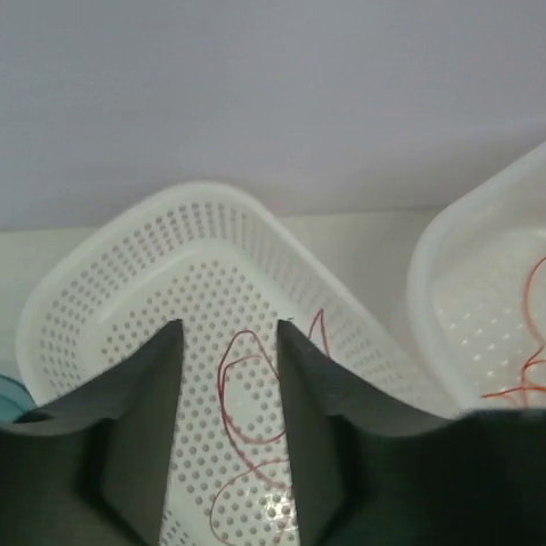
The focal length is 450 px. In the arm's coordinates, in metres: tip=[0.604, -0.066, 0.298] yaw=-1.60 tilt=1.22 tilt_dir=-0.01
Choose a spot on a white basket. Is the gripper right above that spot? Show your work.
White basket: at (199, 255)
Spot straight below the gripper: (249, 395)
Offset right in the picture ≈ -0.050 m
Offset up in the picture ≈ 0.139 m
Picture right, in the arm's axes = (cos(yaw), sin(yaw)) = (cos(-1.60), sin(-1.60)) = (-0.029, -1.000)
Picture up, in the arm's axes = (-sin(yaw), cos(yaw)) = (1.000, -0.029)
Move = offset right * picture right + offset up * picture up = -0.050 * (-0.029, -1.000) + 0.139 * (1.000, -0.029) = (0.140, 0.046) m
New position = tip + move = (0.604, -0.066) + (0.140, 0.046) = (0.744, -0.020) m
Length of the move = sqrt(0.140^2 + 0.046^2) = 0.147 m
Lined up (within 0.02 m)? 0.147 >= 0.02, so no
